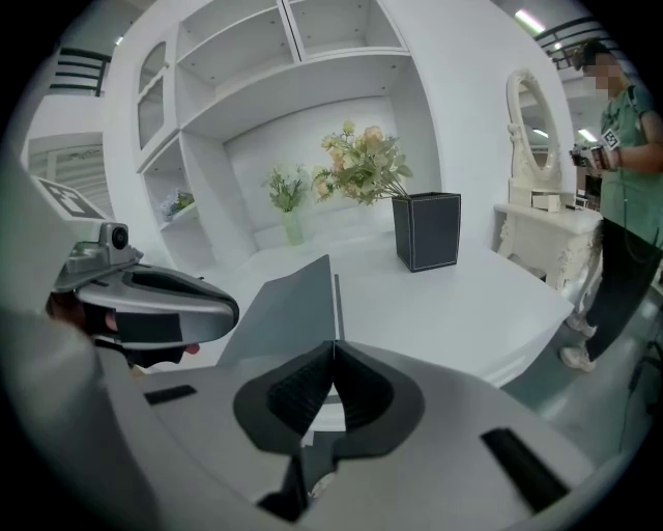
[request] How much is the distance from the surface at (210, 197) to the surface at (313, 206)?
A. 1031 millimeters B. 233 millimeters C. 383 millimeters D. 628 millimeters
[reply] C.
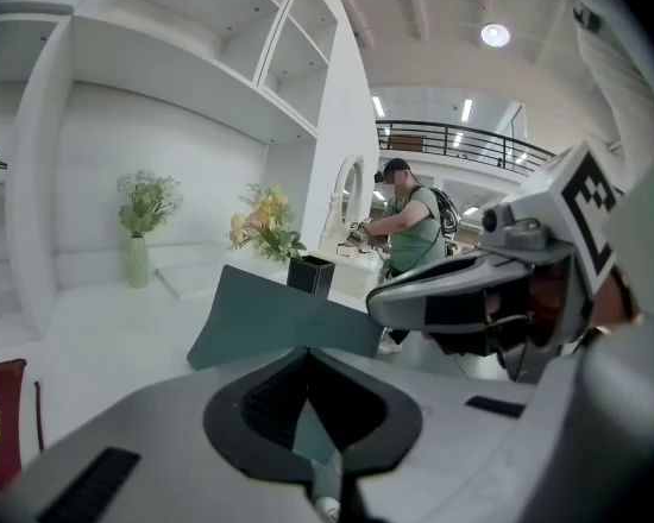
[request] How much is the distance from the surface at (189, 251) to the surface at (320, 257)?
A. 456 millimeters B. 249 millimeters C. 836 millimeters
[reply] C.
